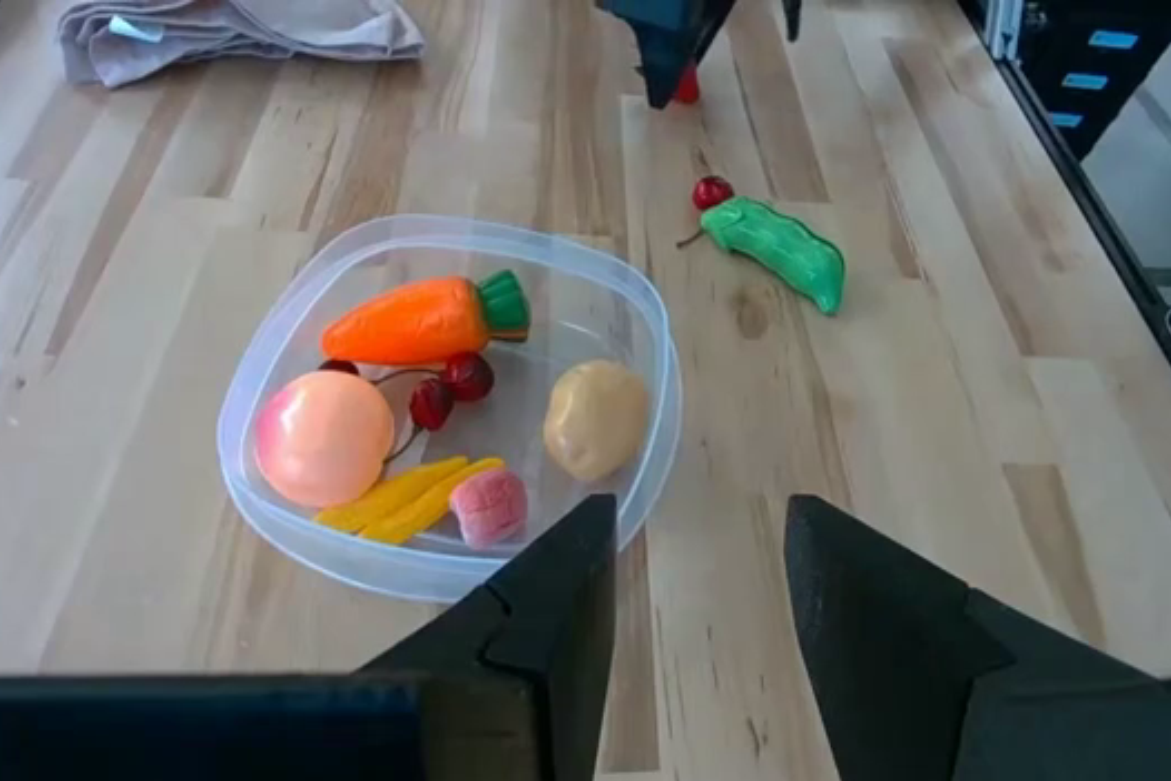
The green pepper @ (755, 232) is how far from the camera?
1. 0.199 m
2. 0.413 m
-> 2. 0.413 m
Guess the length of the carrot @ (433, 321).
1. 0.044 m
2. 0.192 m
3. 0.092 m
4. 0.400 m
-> 3. 0.092 m
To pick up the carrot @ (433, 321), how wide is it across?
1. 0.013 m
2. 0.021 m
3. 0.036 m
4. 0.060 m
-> 3. 0.036 m
